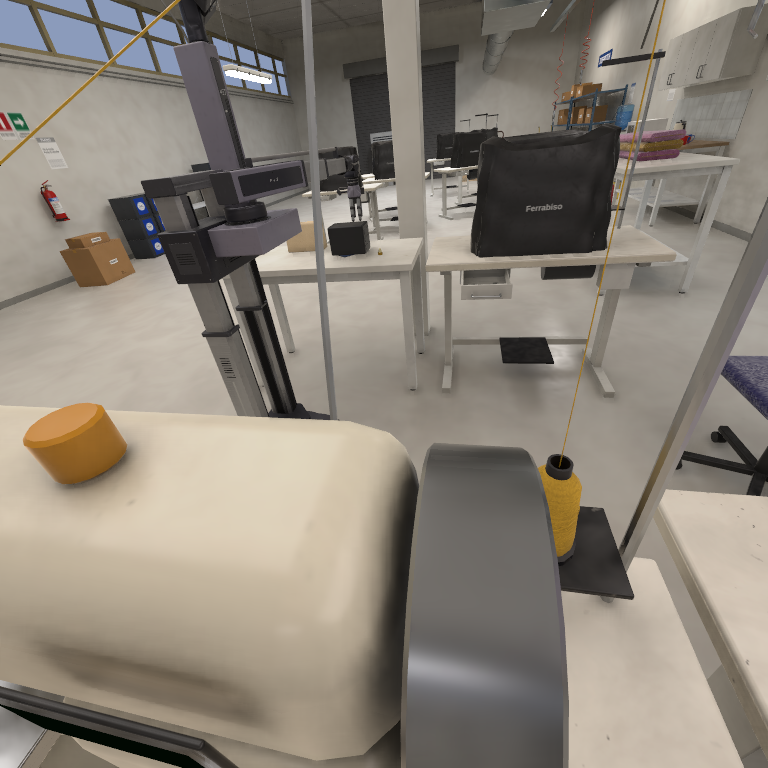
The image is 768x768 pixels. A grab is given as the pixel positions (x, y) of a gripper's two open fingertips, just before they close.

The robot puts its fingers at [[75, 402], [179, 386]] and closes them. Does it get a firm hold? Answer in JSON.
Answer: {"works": false, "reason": "misses"}

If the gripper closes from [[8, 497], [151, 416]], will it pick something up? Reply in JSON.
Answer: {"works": true}

